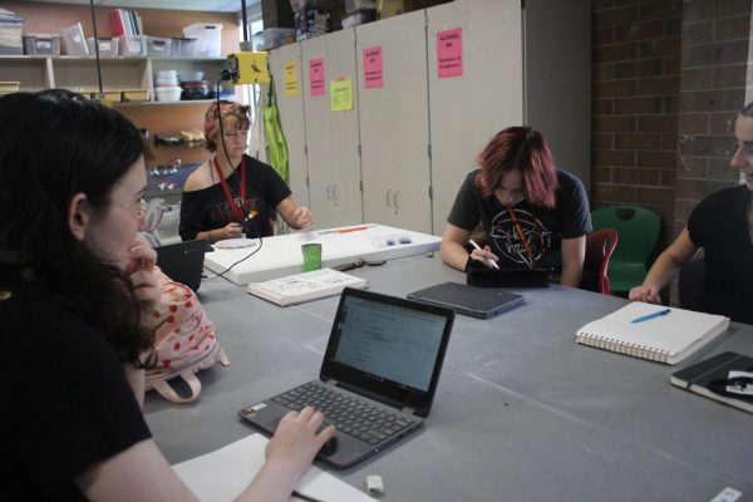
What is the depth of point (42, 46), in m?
4.98
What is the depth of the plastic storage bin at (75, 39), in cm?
509.0
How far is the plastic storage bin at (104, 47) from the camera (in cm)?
520.3
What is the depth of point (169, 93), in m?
5.48
